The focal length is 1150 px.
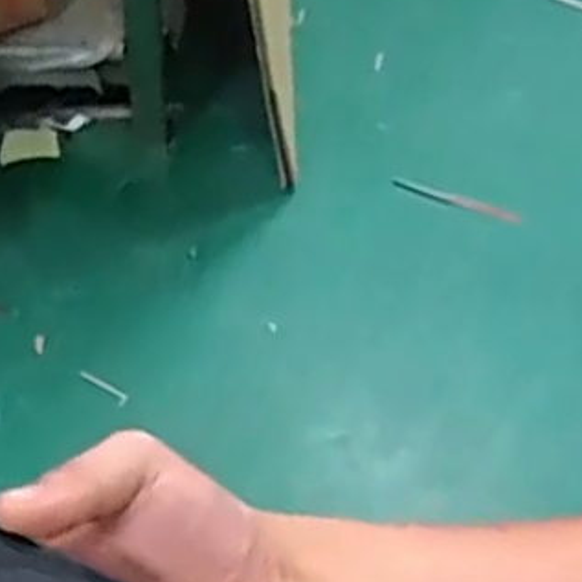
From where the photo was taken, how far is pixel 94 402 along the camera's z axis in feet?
3.785

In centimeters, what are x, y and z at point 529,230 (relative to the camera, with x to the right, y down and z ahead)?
(29.7, -7.6, 148.3)

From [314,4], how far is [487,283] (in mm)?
476

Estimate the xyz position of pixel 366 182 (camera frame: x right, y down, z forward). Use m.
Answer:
(0.087, -0.127, 1.373)

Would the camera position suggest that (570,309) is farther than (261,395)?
Yes

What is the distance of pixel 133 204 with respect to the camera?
1344 millimetres

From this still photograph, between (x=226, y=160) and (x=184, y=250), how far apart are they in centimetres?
14.2

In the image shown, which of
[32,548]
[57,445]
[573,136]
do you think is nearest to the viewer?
[32,548]

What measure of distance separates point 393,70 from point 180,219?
38.2 cm

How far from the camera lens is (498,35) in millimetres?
1607

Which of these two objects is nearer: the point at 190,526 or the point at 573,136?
the point at 190,526

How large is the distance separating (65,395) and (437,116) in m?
0.683

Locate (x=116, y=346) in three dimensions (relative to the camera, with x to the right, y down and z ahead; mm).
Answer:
(-183, 58, 1203)

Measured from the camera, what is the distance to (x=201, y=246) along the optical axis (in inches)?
51.54

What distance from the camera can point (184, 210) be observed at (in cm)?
133.6

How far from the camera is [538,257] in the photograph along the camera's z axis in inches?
57.70

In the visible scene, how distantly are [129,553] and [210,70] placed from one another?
1176 mm

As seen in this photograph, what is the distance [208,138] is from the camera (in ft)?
4.638

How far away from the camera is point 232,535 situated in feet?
1.342

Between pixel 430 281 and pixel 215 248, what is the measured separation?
9.97 inches

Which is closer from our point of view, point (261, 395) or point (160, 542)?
point (160, 542)

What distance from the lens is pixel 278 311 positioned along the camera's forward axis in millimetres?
1262

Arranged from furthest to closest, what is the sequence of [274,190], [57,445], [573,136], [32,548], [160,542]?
1. [573,136]
2. [274,190]
3. [57,445]
4. [160,542]
5. [32,548]
